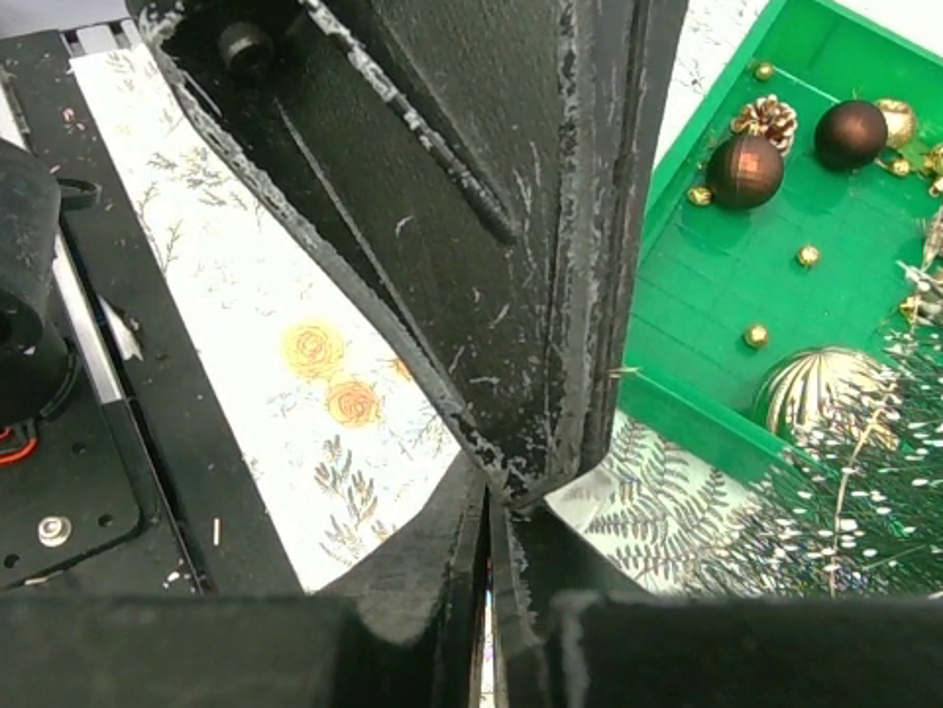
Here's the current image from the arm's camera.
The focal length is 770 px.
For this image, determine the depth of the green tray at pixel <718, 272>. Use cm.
The camera is 48.9 centimetres from the green tray at pixel <718, 272>.
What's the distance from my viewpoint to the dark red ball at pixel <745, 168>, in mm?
486 millimetres.
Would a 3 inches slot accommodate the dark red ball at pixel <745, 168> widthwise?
yep
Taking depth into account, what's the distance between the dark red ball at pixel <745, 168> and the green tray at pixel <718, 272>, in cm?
It comes to 6.8 centimetres.
